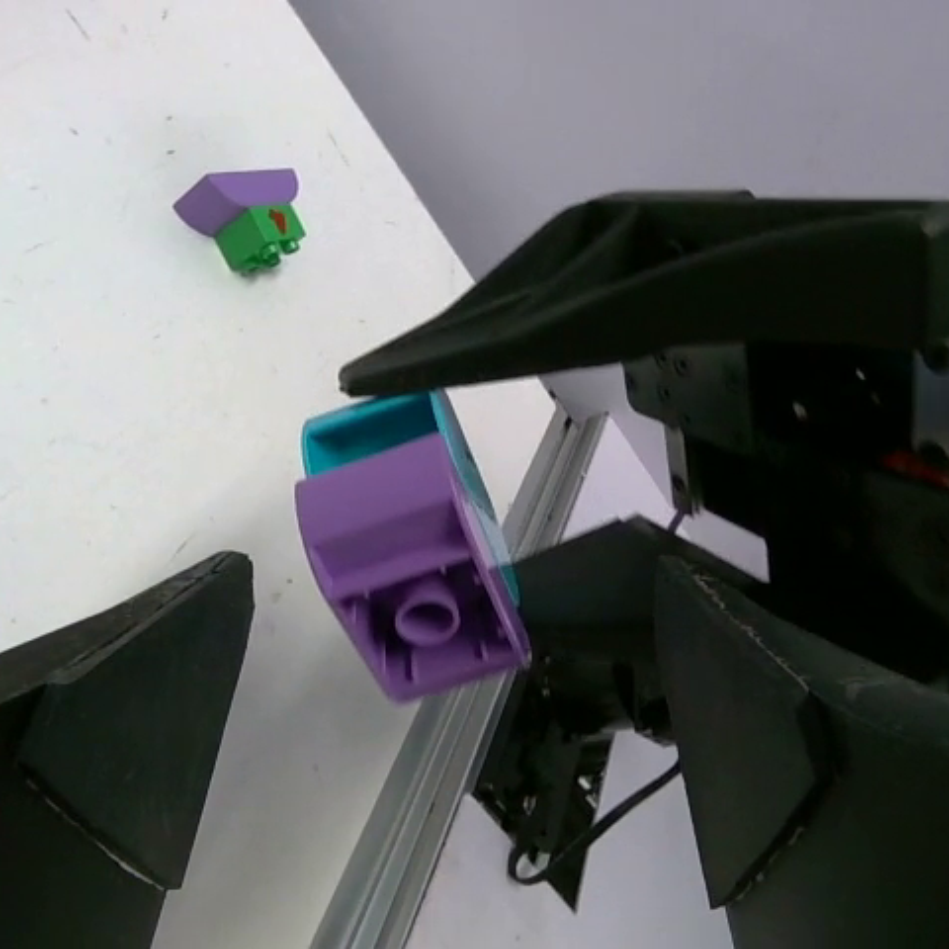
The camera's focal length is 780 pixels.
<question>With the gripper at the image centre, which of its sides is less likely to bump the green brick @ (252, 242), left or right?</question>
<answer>Right</answer>
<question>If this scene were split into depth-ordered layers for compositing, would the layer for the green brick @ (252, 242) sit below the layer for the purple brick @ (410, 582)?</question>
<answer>Yes</answer>
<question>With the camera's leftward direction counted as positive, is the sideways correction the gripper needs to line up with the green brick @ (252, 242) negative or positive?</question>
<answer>Positive</answer>
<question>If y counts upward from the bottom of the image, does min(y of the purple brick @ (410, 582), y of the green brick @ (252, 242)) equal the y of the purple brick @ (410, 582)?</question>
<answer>Yes</answer>
